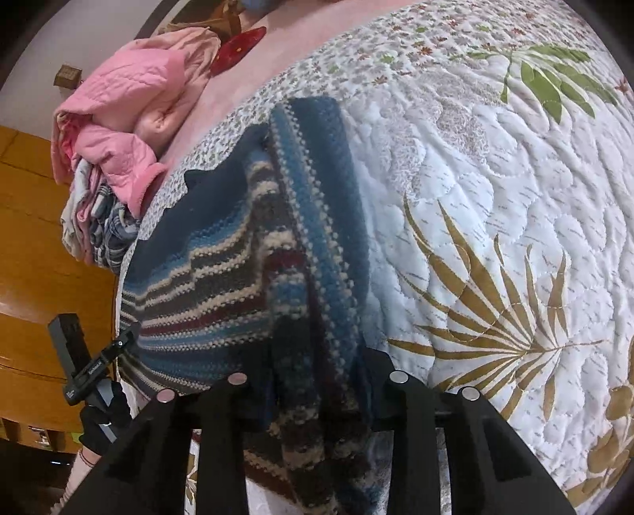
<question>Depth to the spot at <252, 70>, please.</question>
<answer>About 33.1 centimeters.</answer>
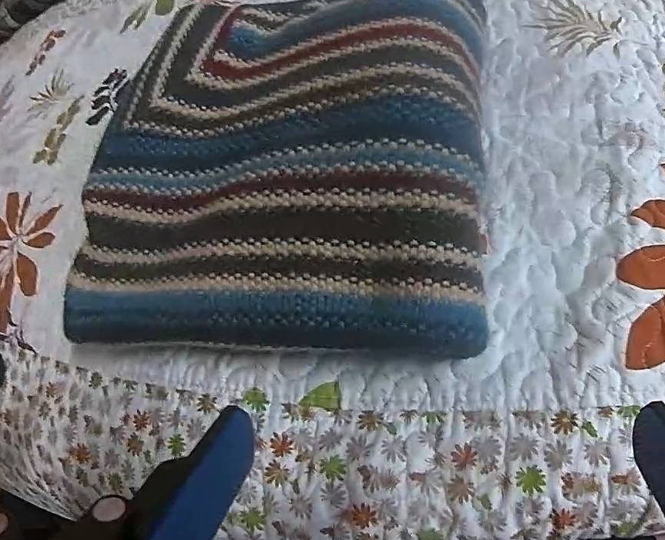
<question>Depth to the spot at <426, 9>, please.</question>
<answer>About 24.2 centimeters.</answer>
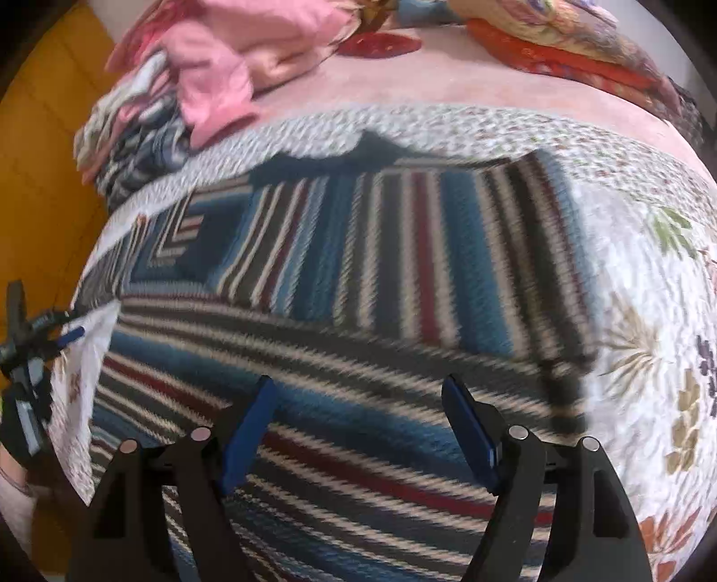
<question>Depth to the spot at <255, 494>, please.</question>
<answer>About 14.8 centimeters.</answer>
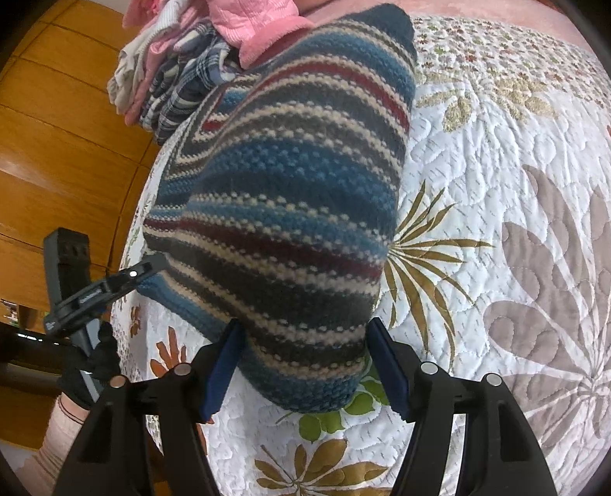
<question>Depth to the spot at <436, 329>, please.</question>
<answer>About 10.8 centimeters.</answer>
